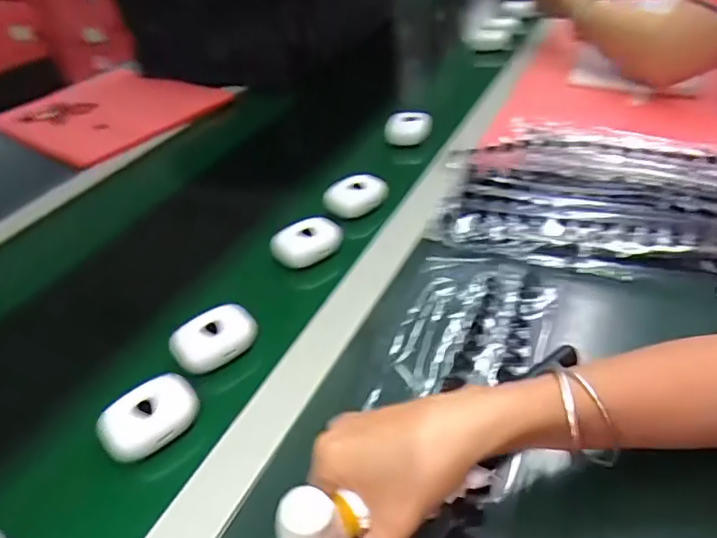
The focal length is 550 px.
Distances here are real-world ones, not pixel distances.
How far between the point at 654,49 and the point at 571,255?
571mm

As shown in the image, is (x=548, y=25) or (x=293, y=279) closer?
(x=293, y=279)

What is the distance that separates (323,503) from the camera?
0.858 feet

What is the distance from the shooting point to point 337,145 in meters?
1.053

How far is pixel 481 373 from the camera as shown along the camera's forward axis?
39.4 centimetres

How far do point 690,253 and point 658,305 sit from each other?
0.049 metres

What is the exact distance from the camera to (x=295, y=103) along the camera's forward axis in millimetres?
943

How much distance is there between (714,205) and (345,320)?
1.027 ft

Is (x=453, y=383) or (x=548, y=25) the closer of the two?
(x=453, y=383)

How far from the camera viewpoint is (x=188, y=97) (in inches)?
32.83

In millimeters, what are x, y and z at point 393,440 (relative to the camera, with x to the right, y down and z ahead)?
(17, 83, 268)

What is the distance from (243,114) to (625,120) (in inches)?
22.10

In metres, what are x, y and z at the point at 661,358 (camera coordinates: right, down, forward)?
(0.166, 0.049, 0.303)

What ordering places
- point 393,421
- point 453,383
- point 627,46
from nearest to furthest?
point 393,421 < point 453,383 < point 627,46

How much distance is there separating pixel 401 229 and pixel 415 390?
0.646 feet

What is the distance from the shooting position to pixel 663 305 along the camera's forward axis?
456 millimetres

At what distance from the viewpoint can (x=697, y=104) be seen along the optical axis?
2.263 feet

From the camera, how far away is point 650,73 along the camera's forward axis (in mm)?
922

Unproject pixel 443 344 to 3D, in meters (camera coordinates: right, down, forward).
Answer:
(0.065, 0.058, 0.426)

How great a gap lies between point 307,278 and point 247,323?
115 mm

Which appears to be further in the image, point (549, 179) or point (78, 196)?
point (78, 196)

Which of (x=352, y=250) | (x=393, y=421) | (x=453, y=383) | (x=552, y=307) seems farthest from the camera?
(x=352, y=250)

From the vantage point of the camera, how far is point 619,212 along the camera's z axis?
469 mm
